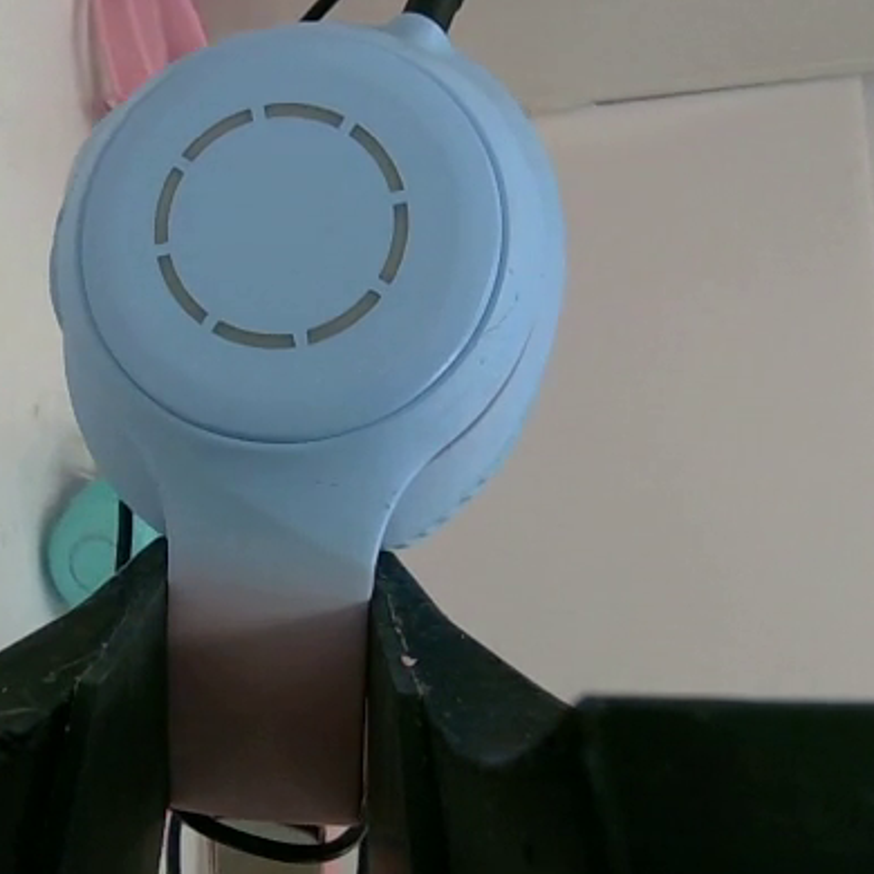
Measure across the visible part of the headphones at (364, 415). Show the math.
True span ≈ 6.0 cm
Opposite edges: (99, 465), (536, 384)
Apparent span = sqrt((536 - 99)^2 + (465 - 384)^2) = 444 px
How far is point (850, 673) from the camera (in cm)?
63.8
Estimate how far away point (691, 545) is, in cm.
68.0
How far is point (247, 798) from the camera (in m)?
0.126
